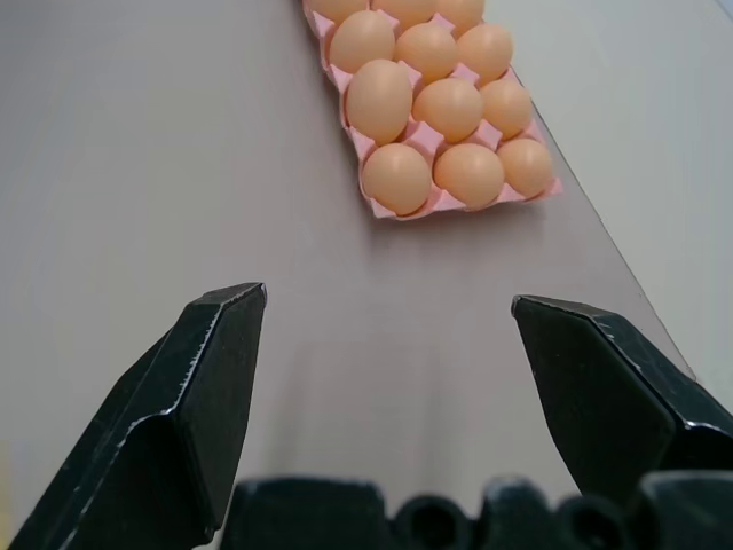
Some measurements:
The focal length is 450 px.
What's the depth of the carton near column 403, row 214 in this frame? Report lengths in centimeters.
25.8 cm
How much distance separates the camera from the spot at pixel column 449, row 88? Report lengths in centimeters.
27.5 cm
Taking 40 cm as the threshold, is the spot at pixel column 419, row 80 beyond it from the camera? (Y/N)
N
